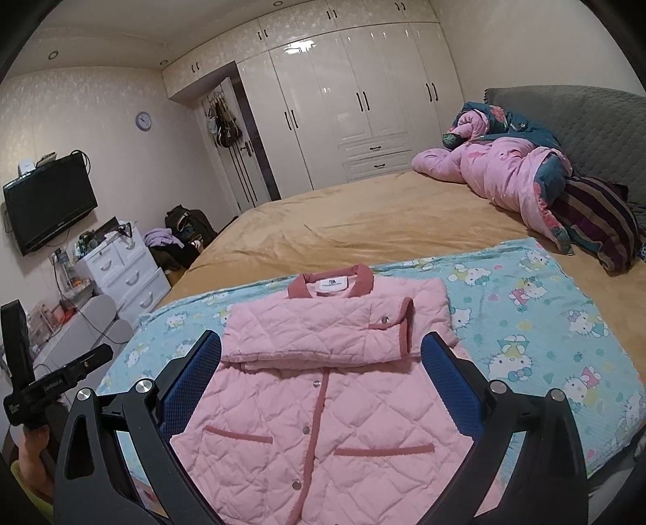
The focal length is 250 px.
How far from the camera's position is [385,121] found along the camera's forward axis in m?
2.293

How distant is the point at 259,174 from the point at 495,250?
2.880 metres

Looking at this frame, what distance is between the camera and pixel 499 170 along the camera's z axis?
2.379ft

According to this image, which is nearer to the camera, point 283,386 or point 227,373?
point 283,386

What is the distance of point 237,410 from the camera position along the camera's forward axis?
0.387 meters

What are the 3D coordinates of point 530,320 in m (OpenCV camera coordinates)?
(0.452, 0.118, 0.381)

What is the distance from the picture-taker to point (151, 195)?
1.996 meters

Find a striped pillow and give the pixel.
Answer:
(597, 222)

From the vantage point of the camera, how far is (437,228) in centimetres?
84.8

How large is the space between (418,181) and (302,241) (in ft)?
3.021

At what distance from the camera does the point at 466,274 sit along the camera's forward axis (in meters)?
0.578

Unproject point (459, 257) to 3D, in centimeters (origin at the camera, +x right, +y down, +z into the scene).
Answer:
(40.3, -2.2, 64.4)

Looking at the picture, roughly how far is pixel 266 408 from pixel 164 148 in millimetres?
2956

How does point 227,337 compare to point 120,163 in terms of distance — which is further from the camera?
point 120,163

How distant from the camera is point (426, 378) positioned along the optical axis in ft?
1.166

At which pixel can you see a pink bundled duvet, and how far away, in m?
[509, 177], 0.677 m

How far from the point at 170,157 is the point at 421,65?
303.0 centimetres

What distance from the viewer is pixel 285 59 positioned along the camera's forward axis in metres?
1.972

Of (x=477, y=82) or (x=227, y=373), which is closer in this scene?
(x=227, y=373)
